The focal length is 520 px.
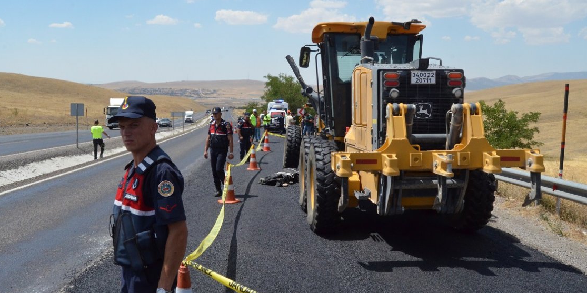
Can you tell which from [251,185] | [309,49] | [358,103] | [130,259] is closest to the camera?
[130,259]

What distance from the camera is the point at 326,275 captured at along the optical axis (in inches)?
223

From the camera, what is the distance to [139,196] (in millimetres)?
2956

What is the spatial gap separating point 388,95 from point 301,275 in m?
2.67

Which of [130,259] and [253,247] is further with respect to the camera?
[253,247]

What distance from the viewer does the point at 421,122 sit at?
7.11m

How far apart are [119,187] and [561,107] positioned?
72.0 meters

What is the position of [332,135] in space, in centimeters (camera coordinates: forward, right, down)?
(914, 68, -18)

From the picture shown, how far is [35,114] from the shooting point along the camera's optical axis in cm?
6459

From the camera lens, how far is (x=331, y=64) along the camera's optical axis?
894 centimetres

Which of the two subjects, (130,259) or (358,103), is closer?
(130,259)

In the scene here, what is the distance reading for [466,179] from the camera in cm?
647

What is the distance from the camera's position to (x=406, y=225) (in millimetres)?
8079

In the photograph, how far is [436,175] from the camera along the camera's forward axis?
262 inches

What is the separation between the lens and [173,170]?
3.00 m

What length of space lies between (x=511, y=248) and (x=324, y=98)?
4159 millimetres

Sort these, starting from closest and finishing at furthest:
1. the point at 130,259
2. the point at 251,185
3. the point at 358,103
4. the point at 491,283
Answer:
1. the point at 130,259
2. the point at 491,283
3. the point at 358,103
4. the point at 251,185

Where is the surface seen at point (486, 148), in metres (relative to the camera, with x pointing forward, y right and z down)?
(6.27, 2.33, 0.02)

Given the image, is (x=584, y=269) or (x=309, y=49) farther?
(x=309, y=49)

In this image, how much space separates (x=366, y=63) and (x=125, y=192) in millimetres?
5202

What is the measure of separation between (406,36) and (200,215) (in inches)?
185

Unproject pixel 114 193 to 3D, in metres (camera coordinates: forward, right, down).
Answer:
(12.05, -4.15, 1.09)

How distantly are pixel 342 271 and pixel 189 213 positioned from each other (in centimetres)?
405
